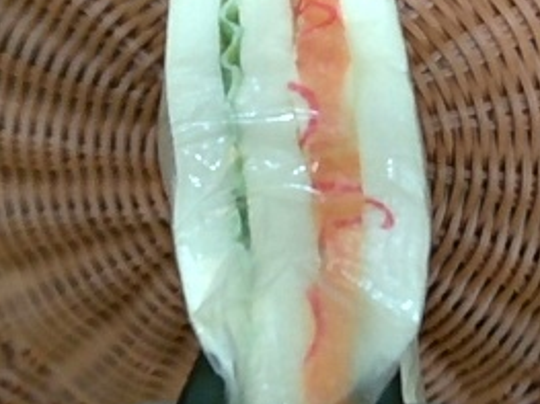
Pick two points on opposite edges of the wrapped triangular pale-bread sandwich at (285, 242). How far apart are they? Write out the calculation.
True size: about 4.7 cm
Edges: (177, 252), (430, 231)
Size in pixels = sqrt((430 - 177)^2 + (252 - 231)^2) = 254 px
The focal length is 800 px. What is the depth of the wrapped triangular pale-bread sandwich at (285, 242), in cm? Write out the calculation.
Depth = focal length * true size / size in pixels = 800 * 4.7 / 254 = 14.8 cm
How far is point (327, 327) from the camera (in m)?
0.139
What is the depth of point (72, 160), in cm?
23.7
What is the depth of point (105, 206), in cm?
24.2
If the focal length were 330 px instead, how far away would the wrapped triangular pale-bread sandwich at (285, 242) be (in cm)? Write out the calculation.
Depth = focal length * true size / size in pixels = 330 * 4.7 / 254 = 6.1 cm
